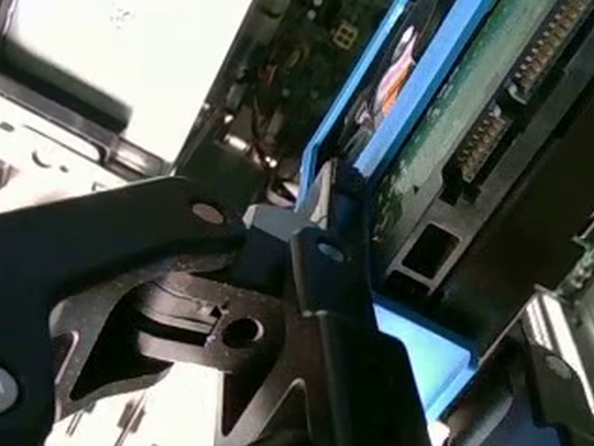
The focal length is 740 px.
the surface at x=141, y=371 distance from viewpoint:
105 millimeters
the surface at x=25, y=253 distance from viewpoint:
88 millimeters
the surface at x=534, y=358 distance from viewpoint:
125 millimeters
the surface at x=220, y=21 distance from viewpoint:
283 millimeters
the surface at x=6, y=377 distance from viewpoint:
72 millimeters
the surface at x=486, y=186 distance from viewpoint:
124 millimeters
